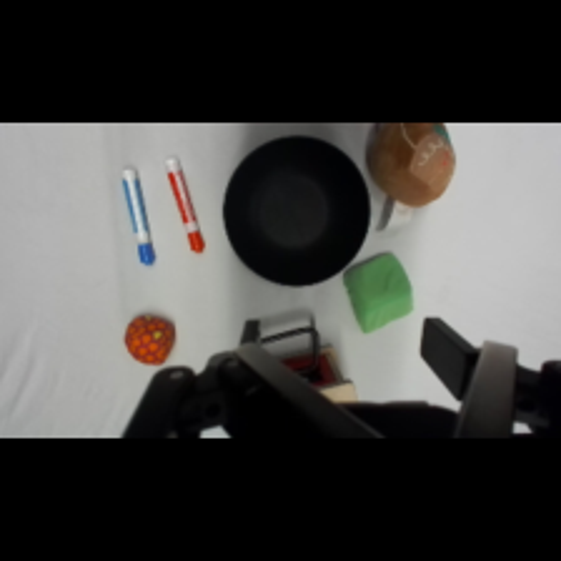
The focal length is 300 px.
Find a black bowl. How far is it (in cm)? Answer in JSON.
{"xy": [299, 209], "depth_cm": 41.9}
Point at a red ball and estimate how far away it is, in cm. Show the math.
Pixel: (149, 339)
Endpoints: (150, 314), (150, 364)
Size in the image = 364 - 314 = 50 px
Real size ~ 6.7 cm
Depth = focal length * real size / size in the image = 300 * 6.7 / 50 = 40.2 cm
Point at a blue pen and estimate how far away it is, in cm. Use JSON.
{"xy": [138, 216], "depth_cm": 39.7}
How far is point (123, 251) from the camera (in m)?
0.419
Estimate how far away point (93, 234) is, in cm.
41.1
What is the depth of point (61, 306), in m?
0.430
